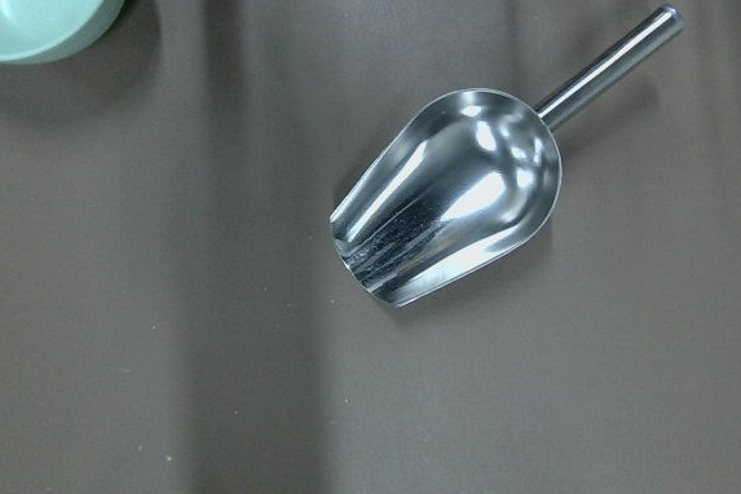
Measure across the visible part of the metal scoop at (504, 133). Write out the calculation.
True size ~ 7.9 cm
Endpoints: (462, 91), (559, 188)
Size in pixels = sqrt((559 - 462)**2 + (188 - 91)**2) = 137 px
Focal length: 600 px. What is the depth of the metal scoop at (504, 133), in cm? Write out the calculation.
Depth = focal length * true size / size in pixels = 600 * 7.9 / 137 = 34.6 cm
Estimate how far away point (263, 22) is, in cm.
39.0
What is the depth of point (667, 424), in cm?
37.7
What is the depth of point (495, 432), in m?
0.377
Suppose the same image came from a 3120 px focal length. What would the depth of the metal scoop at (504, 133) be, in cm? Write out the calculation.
Depth = focal length * true size / size in pixels = 3120 * 7.9 / 137 = 179.9 cm
